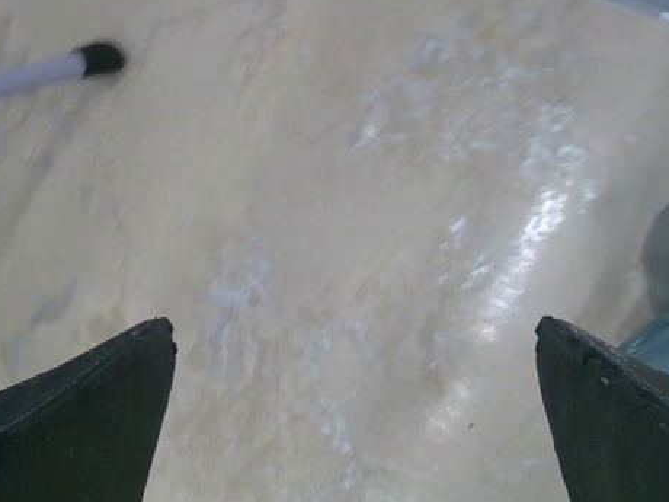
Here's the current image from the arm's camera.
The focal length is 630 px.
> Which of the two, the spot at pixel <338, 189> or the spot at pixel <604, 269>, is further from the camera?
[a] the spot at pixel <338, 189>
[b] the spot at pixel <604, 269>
a
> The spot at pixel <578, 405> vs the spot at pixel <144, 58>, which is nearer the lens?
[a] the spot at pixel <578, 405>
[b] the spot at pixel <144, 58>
a
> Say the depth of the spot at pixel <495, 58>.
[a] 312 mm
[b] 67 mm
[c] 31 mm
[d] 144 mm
a
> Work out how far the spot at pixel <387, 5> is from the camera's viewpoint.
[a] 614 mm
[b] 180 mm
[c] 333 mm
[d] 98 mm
c
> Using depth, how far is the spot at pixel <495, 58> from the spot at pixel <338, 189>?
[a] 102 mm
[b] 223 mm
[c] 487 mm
a
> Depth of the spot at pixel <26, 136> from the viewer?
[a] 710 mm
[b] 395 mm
b
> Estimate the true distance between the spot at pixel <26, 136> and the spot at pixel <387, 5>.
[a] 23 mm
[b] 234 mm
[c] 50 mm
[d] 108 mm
b
